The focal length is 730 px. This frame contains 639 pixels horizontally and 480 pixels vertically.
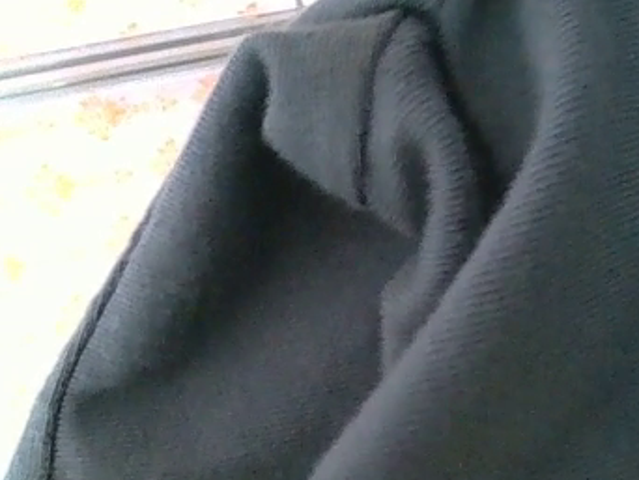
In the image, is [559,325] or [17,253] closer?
[559,325]

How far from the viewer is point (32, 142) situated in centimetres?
75.3

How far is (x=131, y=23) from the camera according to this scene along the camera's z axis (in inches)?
29.89

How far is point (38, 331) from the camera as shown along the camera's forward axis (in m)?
0.678

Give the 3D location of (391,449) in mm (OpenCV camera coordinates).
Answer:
(7, 20, 67)

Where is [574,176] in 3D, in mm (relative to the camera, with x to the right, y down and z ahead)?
(25, -6, 70)

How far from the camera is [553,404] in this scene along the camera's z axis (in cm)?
7.0

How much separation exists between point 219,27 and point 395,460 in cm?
77.1

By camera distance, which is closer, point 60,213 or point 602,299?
point 602,299

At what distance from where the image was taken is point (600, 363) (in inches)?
2.79

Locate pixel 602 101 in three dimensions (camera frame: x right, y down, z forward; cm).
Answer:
(2.8, -1.4, 7.2)

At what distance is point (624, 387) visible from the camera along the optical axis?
72mm

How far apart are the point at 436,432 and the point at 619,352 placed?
21mm

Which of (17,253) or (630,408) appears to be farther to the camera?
(17,253)

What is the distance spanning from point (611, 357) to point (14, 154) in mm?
758

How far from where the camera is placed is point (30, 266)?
702 mm

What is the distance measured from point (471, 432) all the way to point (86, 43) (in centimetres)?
77.0

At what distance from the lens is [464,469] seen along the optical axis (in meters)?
0.068

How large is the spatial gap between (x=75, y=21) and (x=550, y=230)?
744 mm

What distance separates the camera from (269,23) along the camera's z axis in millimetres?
798

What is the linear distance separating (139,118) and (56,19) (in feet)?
0.383
